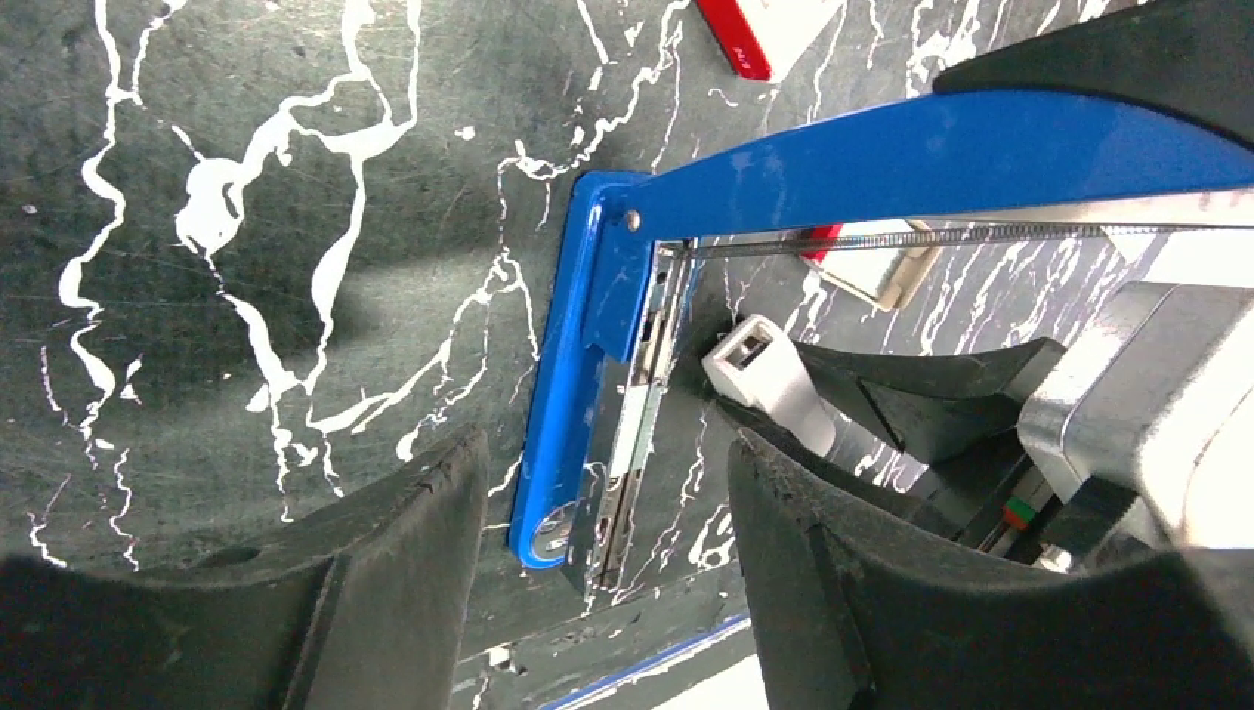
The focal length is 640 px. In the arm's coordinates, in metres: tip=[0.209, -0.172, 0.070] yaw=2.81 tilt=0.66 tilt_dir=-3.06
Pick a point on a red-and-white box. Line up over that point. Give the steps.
Red-and-white box: pixel (768, 30)
Spot straight below the gripper: (492, 327)
Offset right in the picture ≈ 0.082 m
Offset up in the picture ≈ 0.074 m
Picture right, in the arm's axes = (cos(yaw), sin(yaw)) = (cos(2.81), sin(2.81)) = (-0.946, 0.326)
Picture up, in the arm's axes = (-sin(yaw), cos(yaw)) = (-0.326, -0.946)
Move = offset right × picture right + offset up × picture up = 0.082 × (-0.946, 0.326) + 0.074 × (-0.326, -0.946) = (-0.102, -0.043) m
Target = tip + move = (0.209, -0.172) + (-0.102, -0.043) = (0.107, -0.215) m
Length of the move = √((-0.102)² + (-0.043)²) = 0.111 m
Lined up before moving (within 0.02 m)? 0.111 ≥ 0.02, so no
